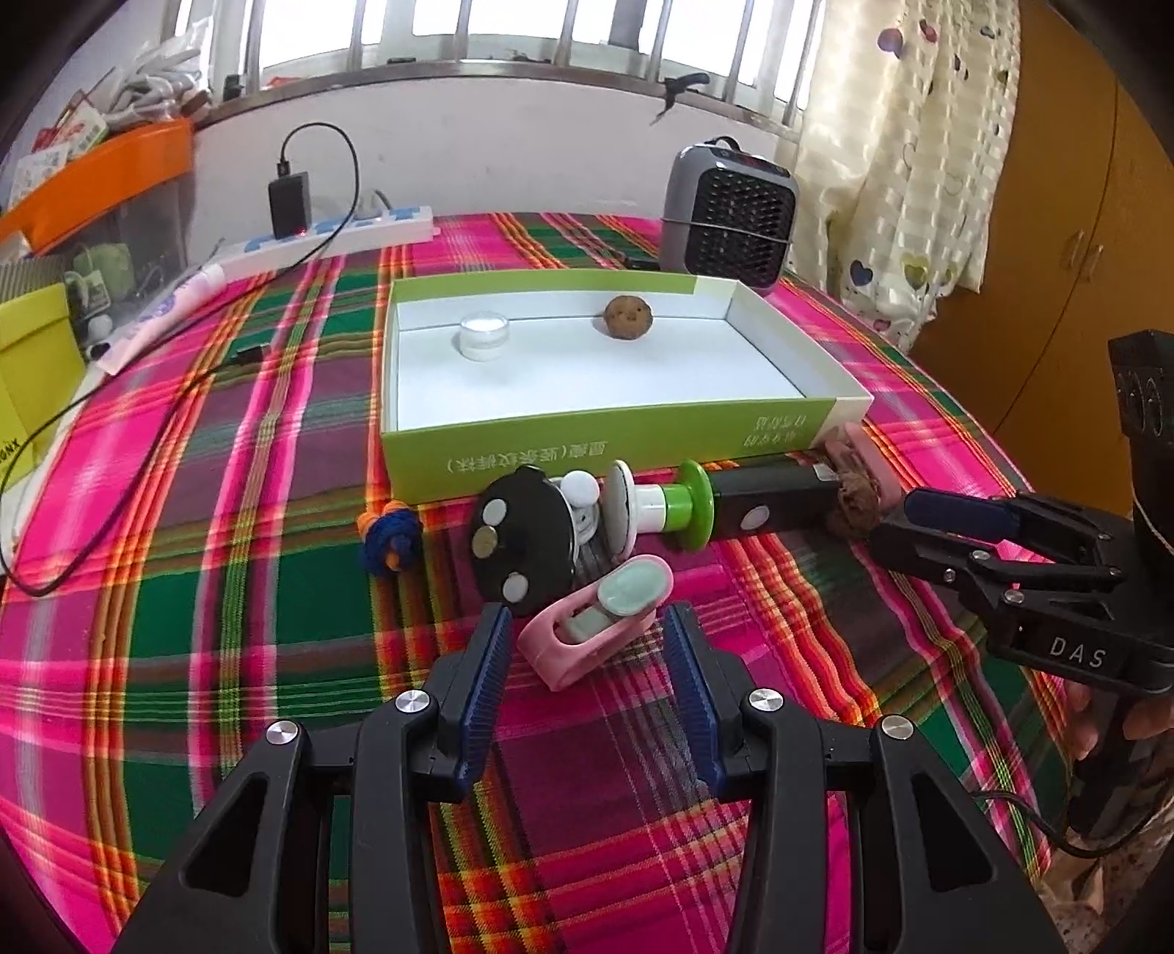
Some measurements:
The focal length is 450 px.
Along its longest axis, how long is the pink clip at (580,630)?
Estimated 0.049 meters.

For this image, determine the depth of the pink clip at (580,630).
Somewhere near 0.122 meters.

I'm curious how wide the pink clip at (580,630) is.
About 0.020 meters.

